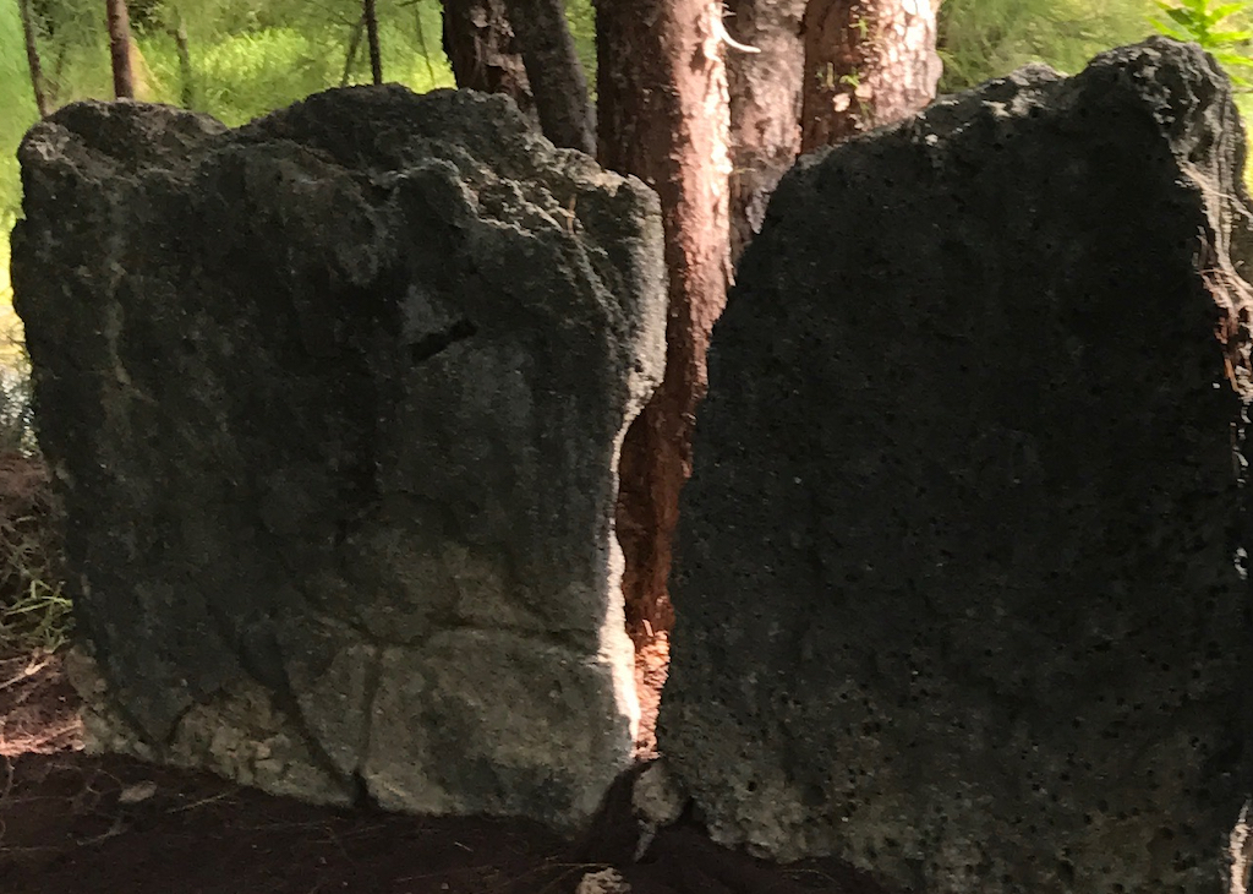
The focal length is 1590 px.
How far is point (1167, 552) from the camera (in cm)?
296.5
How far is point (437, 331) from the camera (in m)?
3.315
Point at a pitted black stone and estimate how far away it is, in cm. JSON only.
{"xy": [345, 437], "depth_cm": 343.4}
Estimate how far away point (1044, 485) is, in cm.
301.0
